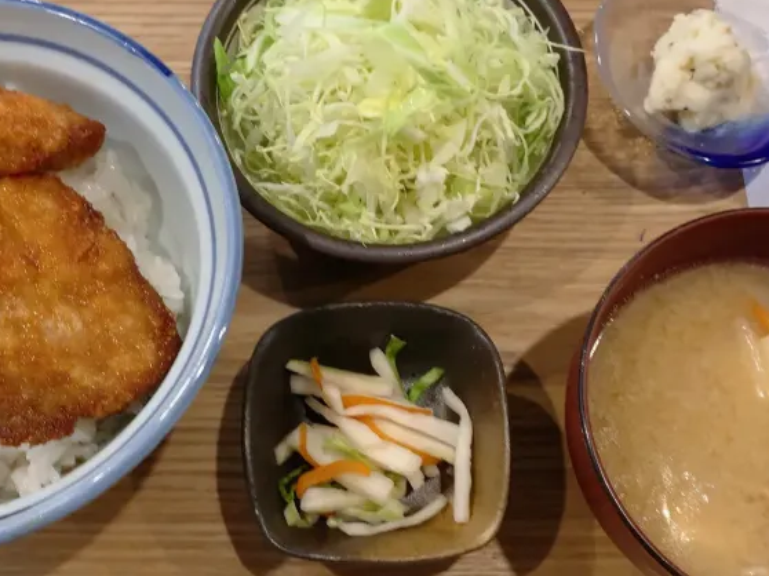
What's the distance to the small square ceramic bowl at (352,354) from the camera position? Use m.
0.362 metres or so.
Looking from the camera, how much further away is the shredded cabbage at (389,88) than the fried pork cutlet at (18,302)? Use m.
0.056 metres behind.
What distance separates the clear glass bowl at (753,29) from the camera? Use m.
The camera is 0.405 metres from the clear glass bowl at (753,29).
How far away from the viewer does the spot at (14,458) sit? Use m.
About 0.325 metres.
